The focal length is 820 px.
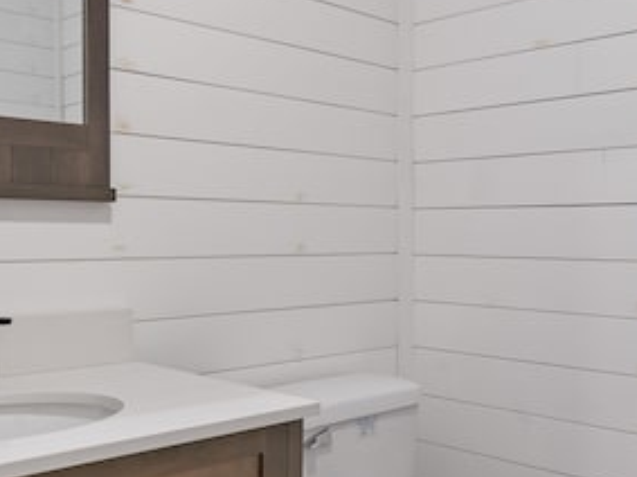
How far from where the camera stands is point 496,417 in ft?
6.54

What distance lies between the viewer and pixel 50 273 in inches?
59.4

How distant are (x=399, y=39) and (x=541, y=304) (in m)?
0.81

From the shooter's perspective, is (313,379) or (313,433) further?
(313,379)

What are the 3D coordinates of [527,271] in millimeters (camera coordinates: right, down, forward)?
(497, 77, 1926)

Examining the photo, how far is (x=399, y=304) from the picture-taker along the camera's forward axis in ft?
7.21

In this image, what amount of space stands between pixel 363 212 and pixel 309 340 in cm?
37

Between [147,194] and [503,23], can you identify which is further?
[503,23]

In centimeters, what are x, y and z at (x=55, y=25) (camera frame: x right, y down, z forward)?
(-49, -40, 152)

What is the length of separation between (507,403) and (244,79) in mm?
989

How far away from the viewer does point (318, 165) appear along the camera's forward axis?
199cm

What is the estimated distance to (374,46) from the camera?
2.13m

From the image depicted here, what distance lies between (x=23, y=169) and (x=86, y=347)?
0.34m

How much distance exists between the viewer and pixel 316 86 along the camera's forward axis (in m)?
1.98

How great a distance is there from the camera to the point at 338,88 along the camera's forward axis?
2039 mm

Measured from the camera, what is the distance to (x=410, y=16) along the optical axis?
7.22 feet

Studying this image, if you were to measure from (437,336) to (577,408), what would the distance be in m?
0.43

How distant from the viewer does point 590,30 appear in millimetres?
1801

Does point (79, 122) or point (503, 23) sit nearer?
point (79, 122)

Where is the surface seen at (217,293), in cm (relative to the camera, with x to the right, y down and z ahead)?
(-22, 12, 177)

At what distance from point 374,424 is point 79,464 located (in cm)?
90
